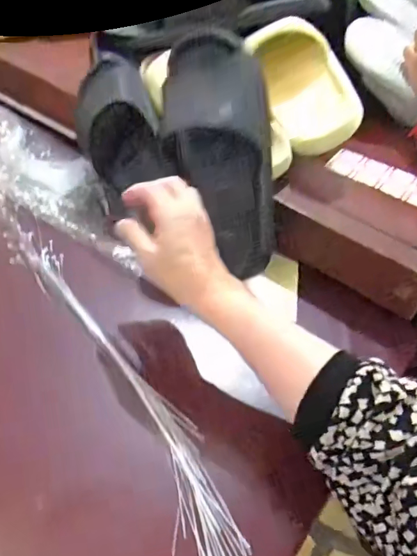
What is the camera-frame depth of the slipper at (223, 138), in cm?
50.8
